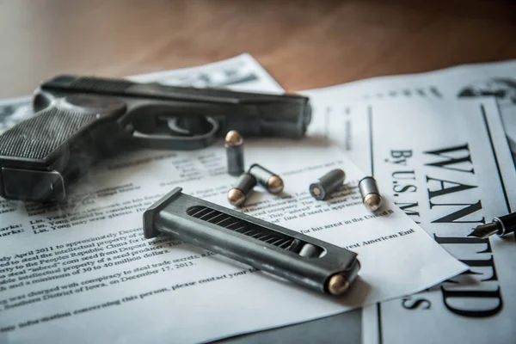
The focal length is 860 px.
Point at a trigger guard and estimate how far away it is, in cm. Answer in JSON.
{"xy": [178, 139], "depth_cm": 46.2}
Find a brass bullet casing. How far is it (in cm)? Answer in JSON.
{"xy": [234, 152], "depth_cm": 44.6}
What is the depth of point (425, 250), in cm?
38.4
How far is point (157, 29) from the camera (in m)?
0.598
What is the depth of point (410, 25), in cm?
59.7
